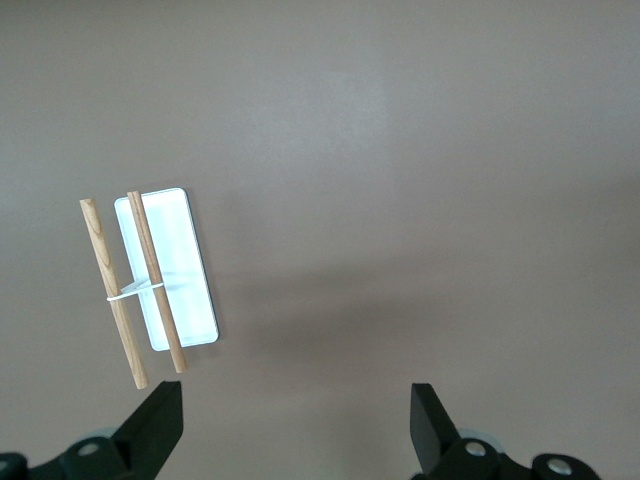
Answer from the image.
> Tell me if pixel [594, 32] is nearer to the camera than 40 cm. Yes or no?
No
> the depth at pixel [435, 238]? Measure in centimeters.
57 cm
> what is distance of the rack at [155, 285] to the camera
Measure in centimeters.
49 cm
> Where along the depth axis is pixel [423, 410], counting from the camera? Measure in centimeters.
13 cm
